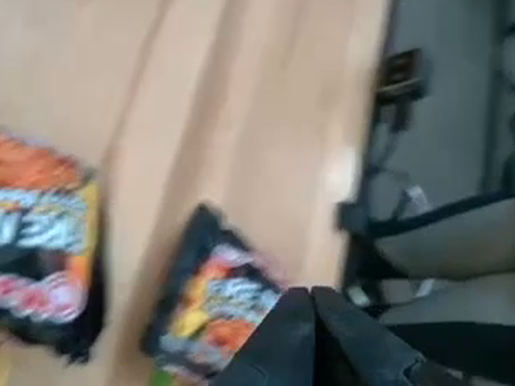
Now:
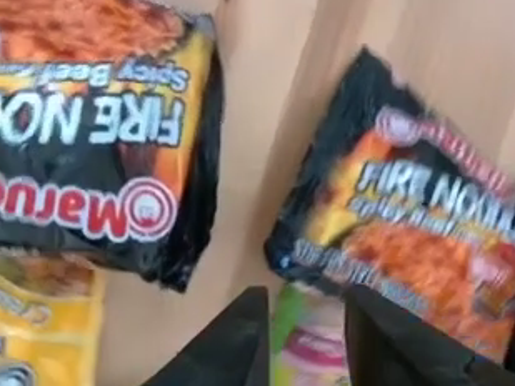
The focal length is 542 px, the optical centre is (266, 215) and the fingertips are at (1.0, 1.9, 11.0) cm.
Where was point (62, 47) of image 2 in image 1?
[0, 178]
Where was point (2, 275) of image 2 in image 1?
out of view
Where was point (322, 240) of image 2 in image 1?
[183, 334]
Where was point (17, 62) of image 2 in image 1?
out of view
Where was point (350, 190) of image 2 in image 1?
[201, 298]
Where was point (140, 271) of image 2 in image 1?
[56, 342]
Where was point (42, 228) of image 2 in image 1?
out of view
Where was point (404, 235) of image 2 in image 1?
[242, 329]
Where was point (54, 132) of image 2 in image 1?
out of view
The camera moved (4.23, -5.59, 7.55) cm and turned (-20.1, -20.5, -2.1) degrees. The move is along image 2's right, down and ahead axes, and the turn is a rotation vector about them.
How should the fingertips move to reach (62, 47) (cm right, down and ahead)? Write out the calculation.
Match in image 1: (0, 178)
Lens distortion: small
With the camera's turn undone = (0, 178) rotated by (20.1, 20.5, 2.1) degrees = (206, -20)
Disparity in x = 206 - 62 = 144 px
Pixels from centre = 206 - 266 = -60 px
Depth = (focal length · move right - pixels from centre · move ahead) / disparity = (542 · 4.23 - (-60) · 7.55) / 144 = (2292.66 - (-453)) / 144 = 2745.66 / 144 = 19.1 cm
Right of the camera = (x - centre x) · depth / focal length = (62 - 266) · 19.1 / 542 = -7.2 cm
Down from the camera = (y - centre y) · depth / focal length = (47 - 215) · 19.1 / 542 = -5.9 cm
Offset = (right, down, depth) - fingertips = (-7.2, -5.9, 19.1) - (1.0, 1.9, 11.0) = (-8.2, -7.8, 8.1) cm
Between the fingers? no
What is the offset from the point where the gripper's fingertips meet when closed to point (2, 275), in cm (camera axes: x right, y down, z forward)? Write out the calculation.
Match in image 1: out of view, so can't triangulate
Depth by eye ≈ 21.1 cm
Right of the camera = (x - centre x) · depth / focal length = (2 - 266) · 21.1 / 542 = -10.3 cm
Down from the camera = (y - centre y) · depth / focal length = (275 - 215) · 21.1 / 542 = 2.3 cm
Offset = (right, down, depth) - fingertips = (-10.3, 2.3, 21.1) - (1.0, 1.9, 11.0) = (-11.3, 0.4, 10.1) cm
Between the fingers? no
